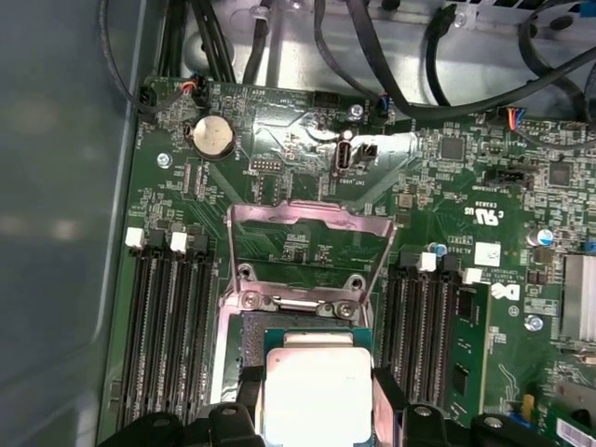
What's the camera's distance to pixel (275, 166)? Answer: ~18.8 centimetres
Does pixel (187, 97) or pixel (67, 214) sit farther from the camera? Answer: pixel (187, 97)
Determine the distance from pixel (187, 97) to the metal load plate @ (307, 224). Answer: ~9.0 centimetres
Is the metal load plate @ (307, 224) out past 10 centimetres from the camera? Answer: yes
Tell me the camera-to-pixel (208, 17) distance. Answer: ~19.9 centimetres
